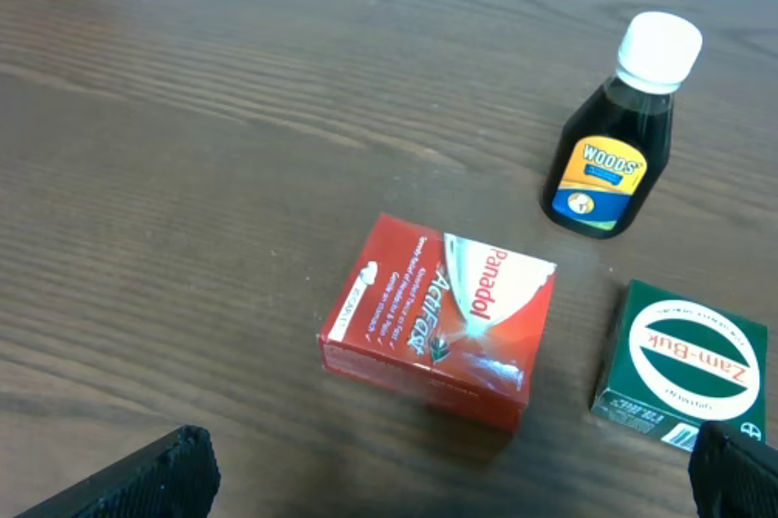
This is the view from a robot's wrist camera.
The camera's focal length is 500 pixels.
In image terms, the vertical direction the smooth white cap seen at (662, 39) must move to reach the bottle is down.
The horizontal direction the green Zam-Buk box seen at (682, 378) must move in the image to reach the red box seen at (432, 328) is left.
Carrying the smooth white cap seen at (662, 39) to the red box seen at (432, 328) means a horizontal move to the left in the frame.
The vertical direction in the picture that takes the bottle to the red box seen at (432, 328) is down.
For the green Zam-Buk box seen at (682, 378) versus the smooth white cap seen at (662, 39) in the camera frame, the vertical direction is down.
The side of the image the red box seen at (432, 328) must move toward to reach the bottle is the right.
